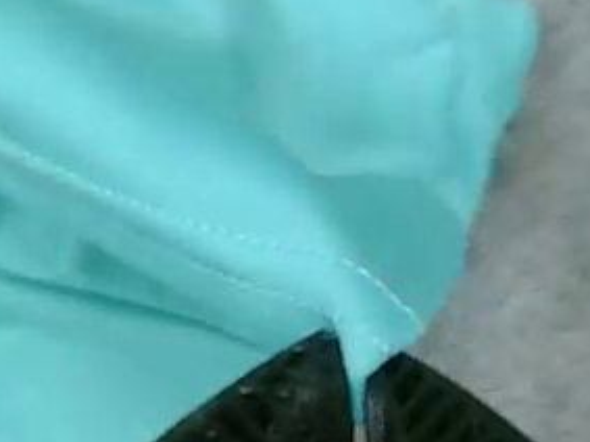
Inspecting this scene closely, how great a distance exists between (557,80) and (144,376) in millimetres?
161

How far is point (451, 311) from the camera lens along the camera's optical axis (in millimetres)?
302

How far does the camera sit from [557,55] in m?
0.306

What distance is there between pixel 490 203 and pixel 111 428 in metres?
0.136

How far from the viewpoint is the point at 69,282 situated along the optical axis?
26.9 centimetres

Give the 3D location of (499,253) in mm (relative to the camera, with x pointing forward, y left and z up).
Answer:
(305, -67, -11)

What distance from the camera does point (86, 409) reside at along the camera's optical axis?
0.889ft

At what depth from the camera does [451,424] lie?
0.373 ft

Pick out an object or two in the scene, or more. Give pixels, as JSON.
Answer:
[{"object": "teal shirt", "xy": [101, 113]}]

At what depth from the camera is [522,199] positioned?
30.6 centimetres

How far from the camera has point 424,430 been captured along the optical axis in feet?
0.374

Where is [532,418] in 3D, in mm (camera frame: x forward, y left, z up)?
(310, -80, -66)

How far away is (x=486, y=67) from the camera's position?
27.8 centimetres

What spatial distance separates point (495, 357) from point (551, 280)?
3.2 centimetres

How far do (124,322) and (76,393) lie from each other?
24 mm
